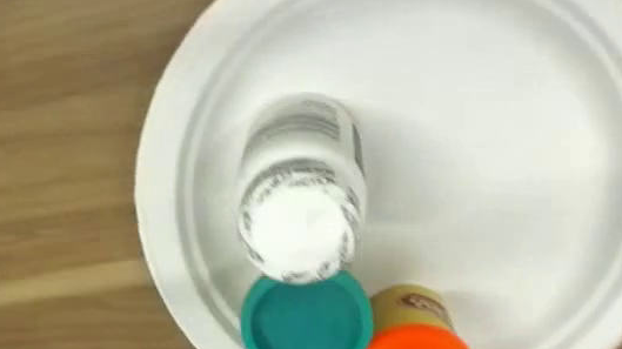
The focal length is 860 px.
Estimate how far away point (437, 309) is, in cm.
35.9
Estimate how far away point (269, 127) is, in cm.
30.7
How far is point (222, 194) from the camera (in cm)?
35.8
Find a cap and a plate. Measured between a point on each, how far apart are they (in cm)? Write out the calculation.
Cap: at (306, 320), depth ~ 33.0 cm
Plate: at (432, 14), depth ~ 31.9 cm
Difference in the image plane ~ 12.3 cm
Depth difference = 33.0 - 31.9 = 1.1 cm
Total distance = sqrt(difference in the image plane**2 + depth difference**2) = sqrt(12.3**2 + 1.1**2) = 12.3 cm
